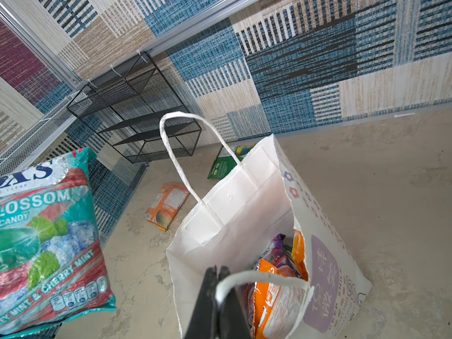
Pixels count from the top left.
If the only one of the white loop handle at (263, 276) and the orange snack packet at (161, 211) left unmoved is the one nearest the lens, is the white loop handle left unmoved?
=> yes
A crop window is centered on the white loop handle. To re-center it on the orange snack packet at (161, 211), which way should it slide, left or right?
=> left
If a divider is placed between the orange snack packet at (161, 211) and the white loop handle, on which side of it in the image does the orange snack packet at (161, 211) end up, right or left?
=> left
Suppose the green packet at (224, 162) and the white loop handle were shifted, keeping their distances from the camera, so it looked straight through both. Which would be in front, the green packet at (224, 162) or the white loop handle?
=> the white loop handle
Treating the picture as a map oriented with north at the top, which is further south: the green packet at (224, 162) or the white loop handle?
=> the white loop handle
